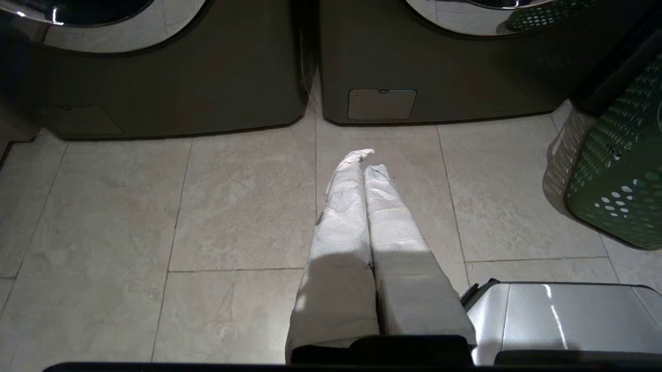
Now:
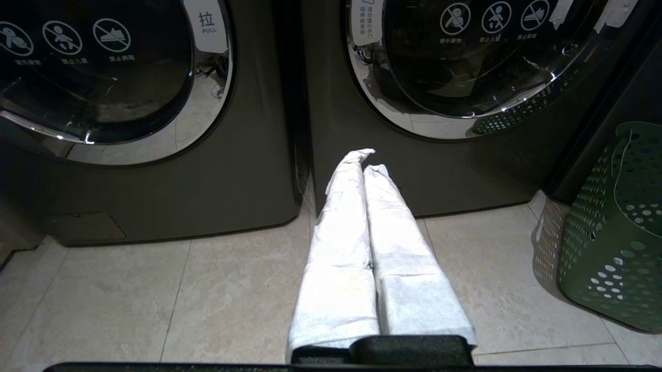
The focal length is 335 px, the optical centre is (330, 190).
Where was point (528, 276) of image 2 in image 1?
[536, 190]
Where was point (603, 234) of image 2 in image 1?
[631, 154]
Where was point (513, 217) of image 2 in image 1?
[532, 128]
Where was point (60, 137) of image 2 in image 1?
[21, 14]
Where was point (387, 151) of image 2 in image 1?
[406, 46]
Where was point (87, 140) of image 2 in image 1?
[55, 20]
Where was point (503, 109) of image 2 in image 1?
[549, 1]
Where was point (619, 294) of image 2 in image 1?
[627, 214]
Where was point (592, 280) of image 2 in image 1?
[603, 199]
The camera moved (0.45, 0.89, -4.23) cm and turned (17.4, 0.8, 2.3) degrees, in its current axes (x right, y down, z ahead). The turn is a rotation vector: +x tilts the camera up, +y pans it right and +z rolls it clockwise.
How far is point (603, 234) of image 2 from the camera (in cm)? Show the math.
In image 1: (631, 154)
Lens distortion: small
Corrected for the turn = (631, 154) rotated by (-17.4, -0.8, -2.3) degrees = (625, 244)
Shift in x = 625 - 603 = 22 px
Pixels from centre = 625 - 330 = 295 px
Depth = (focal length * move right - pixels from centre * move ahead) / shift = (335 * 0.45 - 295 * (-4.23)) / 22 = (150.75 - (-1247.85)) / 22 = 1398.6 / 22 = 63.6 cm
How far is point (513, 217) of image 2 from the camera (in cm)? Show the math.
In image 1: (532, 128)
Lens distortion: small
Corrected for the turn = (532, 128) rotated by (-17.4, -0.8, -2.3) degrees = (523, 223)
Shift in x = 523 - 513 = 10 px
Pixels from centre = 523 - 330 = 193 px
Depth = (focal length * move right - pixels from centre * move ahead) / shift = (335 * 0.45 - 193 * (-4.23)) / 10 = (150.75 - (-816.39)) / 10 = 967.14 / 10 = 96.7 cm
